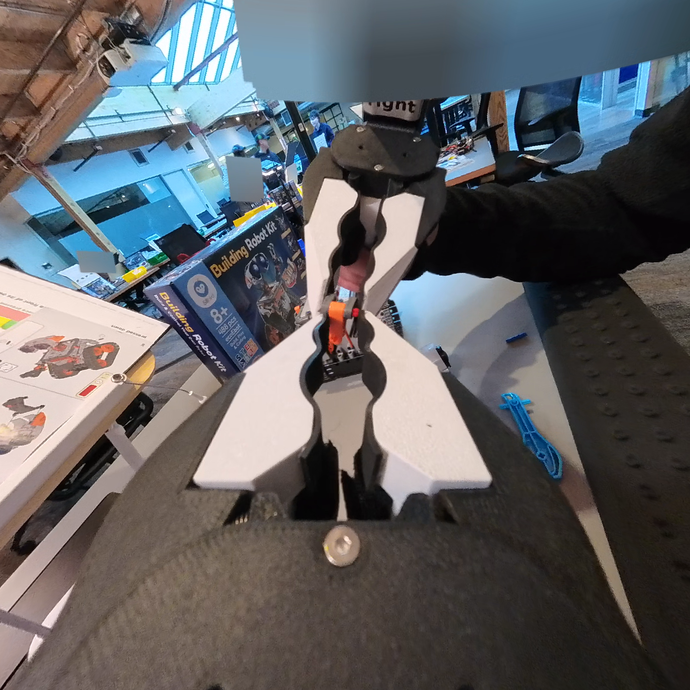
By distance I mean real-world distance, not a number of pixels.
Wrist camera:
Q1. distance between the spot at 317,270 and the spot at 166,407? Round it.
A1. 0.59 meters.

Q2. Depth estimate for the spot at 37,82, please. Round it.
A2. 4.16 meters.

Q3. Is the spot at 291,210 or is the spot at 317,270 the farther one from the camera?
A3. The spot at 291,210.

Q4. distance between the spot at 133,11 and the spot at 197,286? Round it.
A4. 5.42 meters.

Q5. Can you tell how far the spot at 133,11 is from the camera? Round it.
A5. 3.42 meters.

